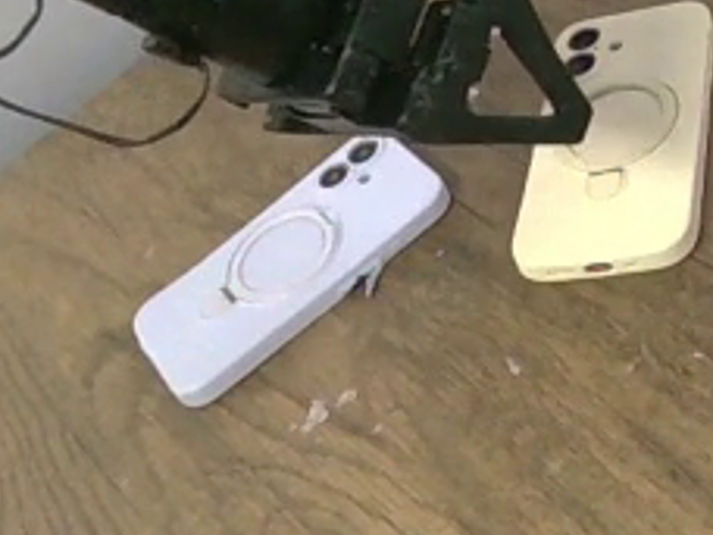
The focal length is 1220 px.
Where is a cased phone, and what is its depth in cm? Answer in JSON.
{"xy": [339, 226], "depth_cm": 55.6}
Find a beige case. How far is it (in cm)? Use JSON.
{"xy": [611, 201], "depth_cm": 49.6}
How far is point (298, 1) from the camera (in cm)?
39.5
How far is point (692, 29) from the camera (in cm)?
54.5
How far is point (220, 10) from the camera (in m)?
0.39
